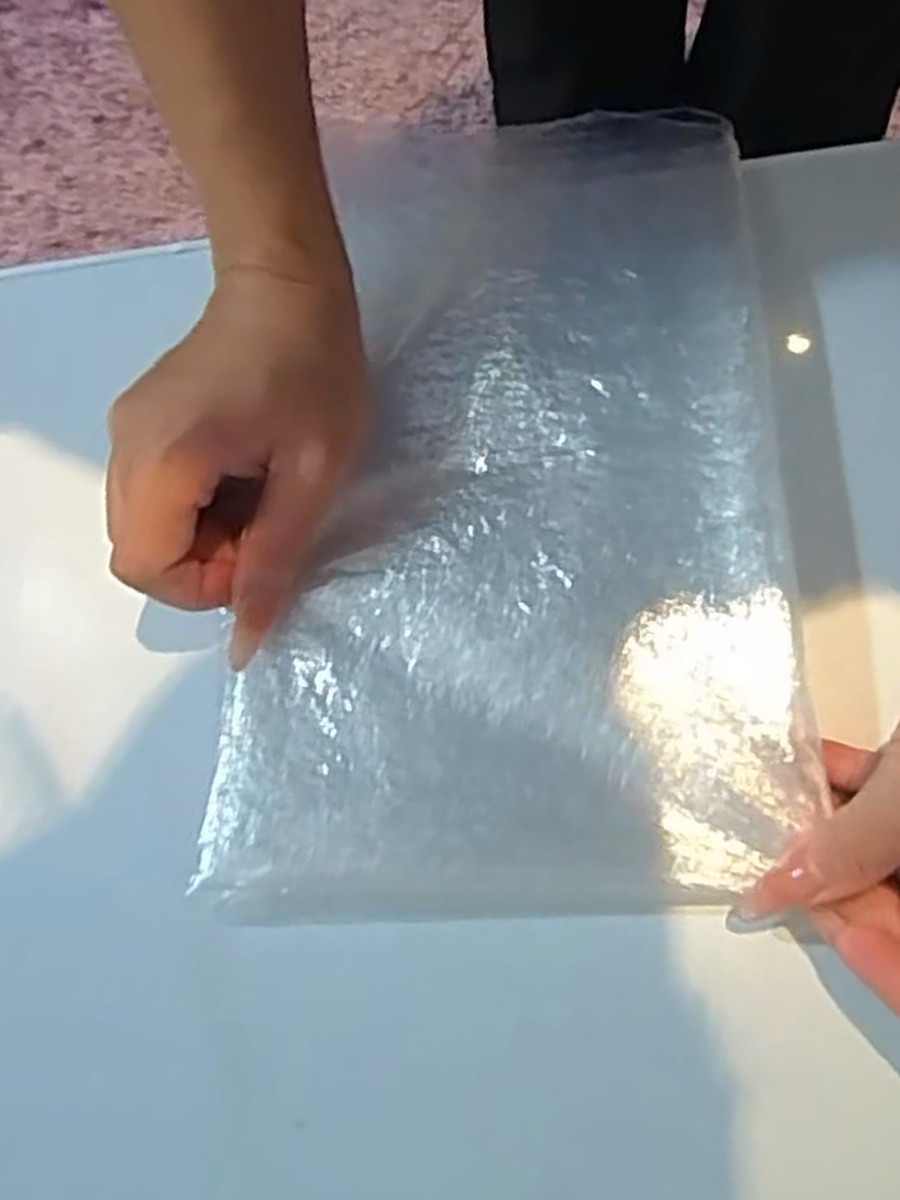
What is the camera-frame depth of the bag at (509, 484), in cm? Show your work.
Edge pixels: (504, 128), (504, 916)
Real size across the view ≈ 25.9 cm
Size in the image = 916 − 128 = 788 px
Focal length ≈ 950 px
Depth = focal length × real size / size in the image = 950 × 25.9 / 788 = 31.2 cm
